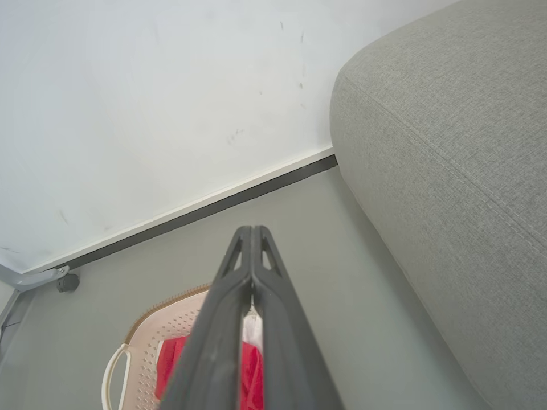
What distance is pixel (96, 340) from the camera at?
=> approximately 66.0cm
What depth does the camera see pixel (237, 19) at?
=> approximately 54.3cm
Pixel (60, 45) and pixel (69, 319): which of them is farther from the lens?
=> pixel (69, 319)
